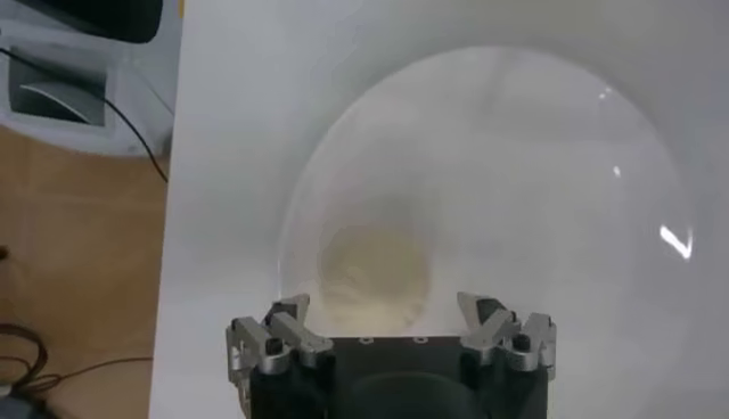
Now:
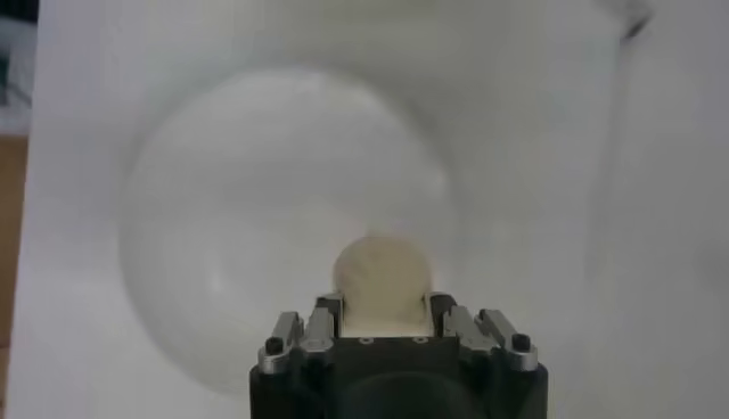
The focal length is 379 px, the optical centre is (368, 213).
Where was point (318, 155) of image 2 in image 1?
[516, 157]
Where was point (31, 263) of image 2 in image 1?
[174, 301]
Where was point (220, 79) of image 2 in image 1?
[392, 65]
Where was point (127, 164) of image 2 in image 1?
[282, 176]
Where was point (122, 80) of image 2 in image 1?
[277, 72]
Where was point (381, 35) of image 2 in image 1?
[587, 0]
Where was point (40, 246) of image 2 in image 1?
[184, 280]
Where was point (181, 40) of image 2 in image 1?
[346, 19]
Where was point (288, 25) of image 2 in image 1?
out of view
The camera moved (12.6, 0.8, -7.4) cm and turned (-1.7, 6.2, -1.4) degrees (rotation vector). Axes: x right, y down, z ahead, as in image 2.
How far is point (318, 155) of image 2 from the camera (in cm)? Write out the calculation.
In image 1: (516, 157)
Lens distortion: small
With the camera's turn undone = (516, 157) rotated by (1.7, -6.2, 1.4) degrees = (472, 151)
Disparity in x = 472 - 318 = 154 px
Pixels from centre = 472 - 368 = 104 px
Depth = (focal length * move right - pixels from centre * move ahead) / disparity = (379 * 12.6 - 104 * (-7.4)) / 154 = (4775.4 - (-769.6)) / 154 = 5545 / 154 = 36.0 cm
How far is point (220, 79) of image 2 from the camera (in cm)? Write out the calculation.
In image 1: (392, 65)
Lens distortion: small
With the camera's turn undone = (392, 65) rotated by (1.7, -6.2, 1.4) degrees = (355, 52)
Disparity in x = 355 - 220 = 135 px
Pixels from centre = 355 - 368 = -13 px
Depth = (focal length * move right - pixels from centre * move ahead) / disparity = (379 * 12.6 - (-13) * (-7.4)) / 135 = (4775.4 - 96.2) / 135 = 4679.2 / 135 = 34.7 cm
